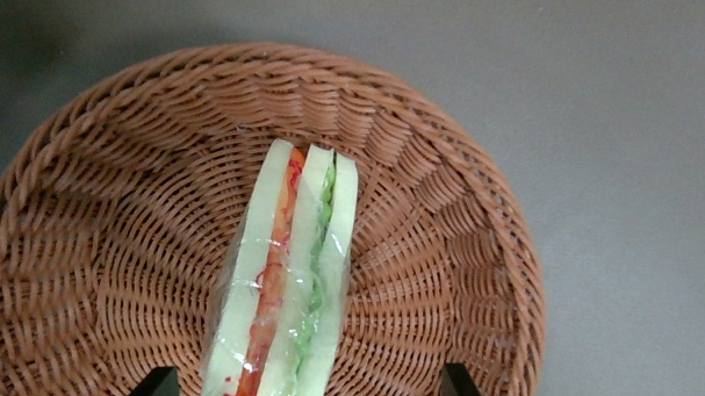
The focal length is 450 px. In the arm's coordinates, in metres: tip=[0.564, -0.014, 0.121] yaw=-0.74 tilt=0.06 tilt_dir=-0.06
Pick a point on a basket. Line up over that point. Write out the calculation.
Basket: pixel (440, 294)
Spot straight below the gripper: (342, 346)
Gap right in the picture ≈ 0.058 m
Gap up in the picture ≈ -0.003 m
Picture right, in the arm's axes = (cos(yaw), sin(yaw)) = (cos(-0.74), sin(-0.74)) = (0.738, -0.674)
Picture up, in the arm's axes = (-sin(yaw), cos(yaw)) = (0.674, 0.738)
Move = gap right × picture right + gap up × picture up = 0.058 × (0.738, -0.674) + (-0.003) × (0.674, 0.738) = (0.041, -0.041) m
New position = tip + move = (0.564, -0.014) + (0.041, -0.041) = (0.605, -0.055) m
Length of the move = √(0.041² + (-0.041)²) = 0.058 m
Lined up to begin with (within 0.02 m)? 0.058 ≥ 0.02, so no
